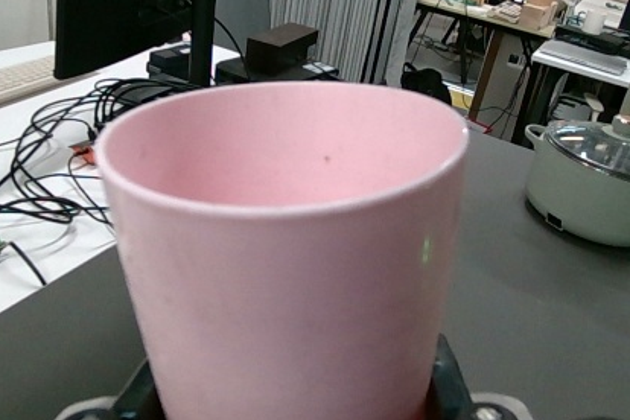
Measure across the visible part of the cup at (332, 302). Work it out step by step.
Physical size ~ 5.6 cm
Edge pixels: (133, 302), (443, 302)
Apparent size = 443 - 133 = 310 px
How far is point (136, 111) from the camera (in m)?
0.124
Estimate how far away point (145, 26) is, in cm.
98.7
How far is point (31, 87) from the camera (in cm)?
112.9
